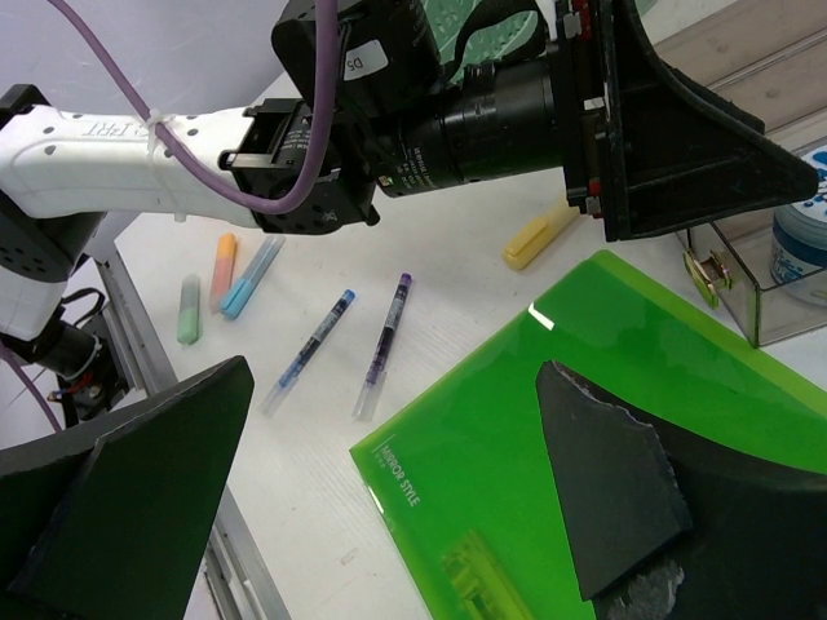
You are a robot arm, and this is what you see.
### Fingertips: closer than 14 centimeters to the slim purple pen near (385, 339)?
no

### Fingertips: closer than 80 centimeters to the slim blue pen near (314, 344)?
yes

